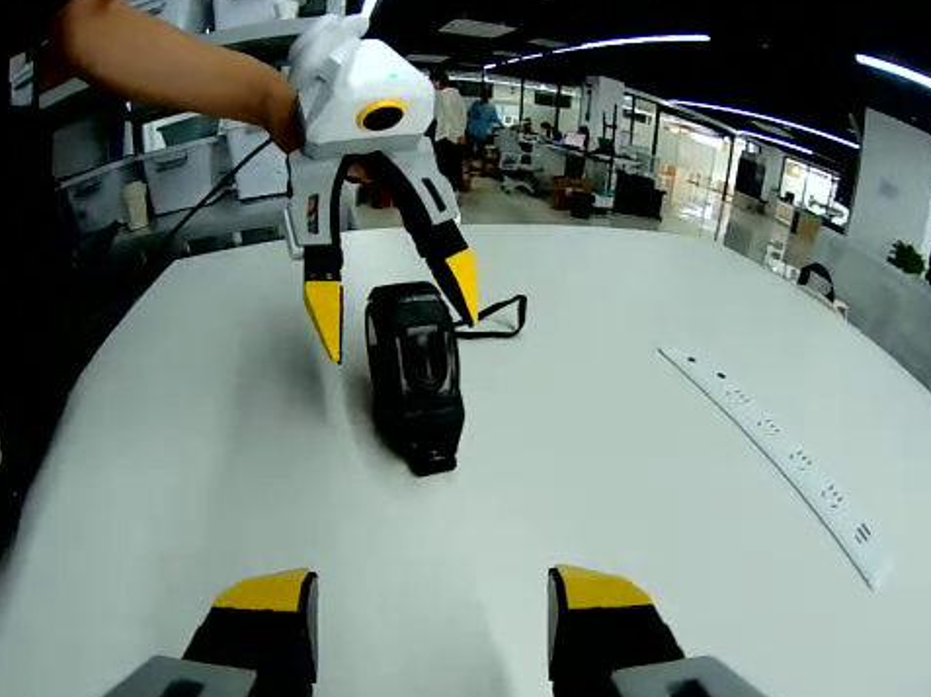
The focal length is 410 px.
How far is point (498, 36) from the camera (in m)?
4.194
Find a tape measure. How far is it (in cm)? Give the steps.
Position in the image: (414, 373)
Edge pixels: (407, 284), (423, 473)
Size in pixels = √((423 − 407)² + (473 − 284)²) = 190 px
True size ≈ 10.6 cm
Depth = focal length × true size ÷ size in pixels = 410 × 10.6 ÷ 190 = 22.9 cm
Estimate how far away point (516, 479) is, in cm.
22.7
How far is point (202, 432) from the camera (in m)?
0.248
